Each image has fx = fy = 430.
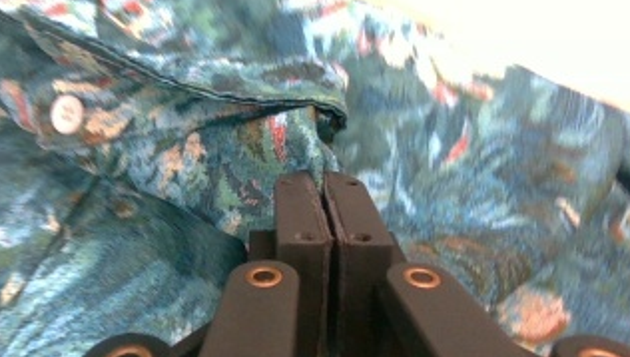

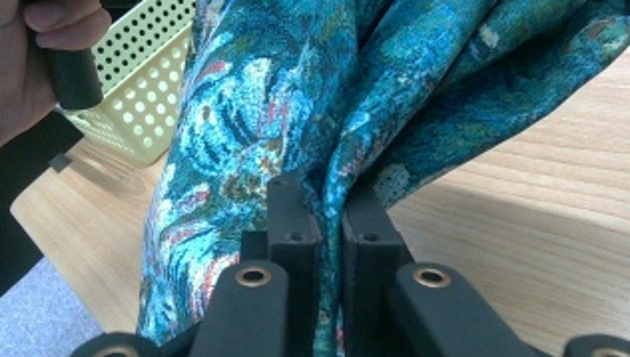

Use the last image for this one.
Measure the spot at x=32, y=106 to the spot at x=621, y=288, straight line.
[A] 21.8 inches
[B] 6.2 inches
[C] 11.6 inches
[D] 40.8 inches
[C]
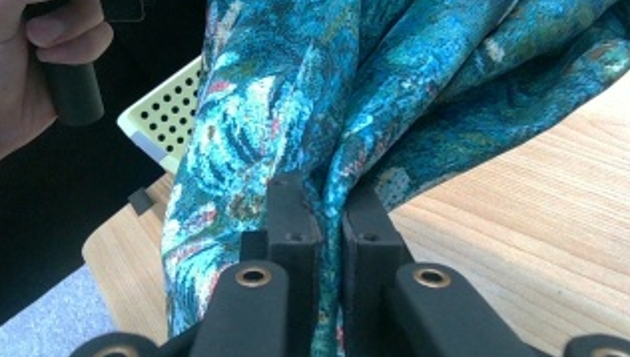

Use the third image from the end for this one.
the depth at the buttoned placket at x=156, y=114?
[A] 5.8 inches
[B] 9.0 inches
[A]
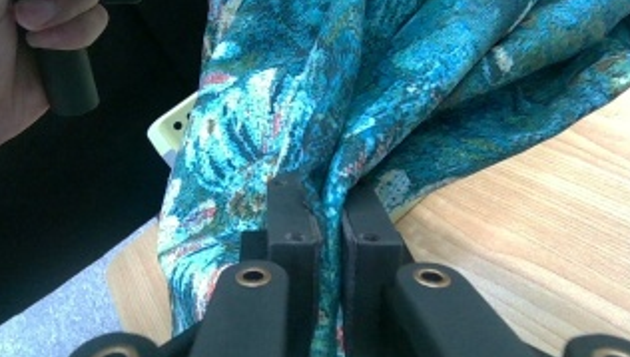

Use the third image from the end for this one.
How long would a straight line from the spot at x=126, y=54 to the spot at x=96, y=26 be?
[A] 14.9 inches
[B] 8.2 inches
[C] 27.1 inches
[A]
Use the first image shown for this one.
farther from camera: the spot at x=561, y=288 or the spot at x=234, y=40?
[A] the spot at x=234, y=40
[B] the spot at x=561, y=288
[A]
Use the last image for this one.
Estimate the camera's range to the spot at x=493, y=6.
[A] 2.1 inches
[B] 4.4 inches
[B]
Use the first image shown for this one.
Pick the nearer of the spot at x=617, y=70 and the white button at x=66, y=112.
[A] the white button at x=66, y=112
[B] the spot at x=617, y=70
[A]
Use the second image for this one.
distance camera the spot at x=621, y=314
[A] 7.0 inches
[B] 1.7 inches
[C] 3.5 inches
[A]
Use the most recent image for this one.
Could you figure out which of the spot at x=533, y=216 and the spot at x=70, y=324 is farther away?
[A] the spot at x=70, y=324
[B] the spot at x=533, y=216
[A]
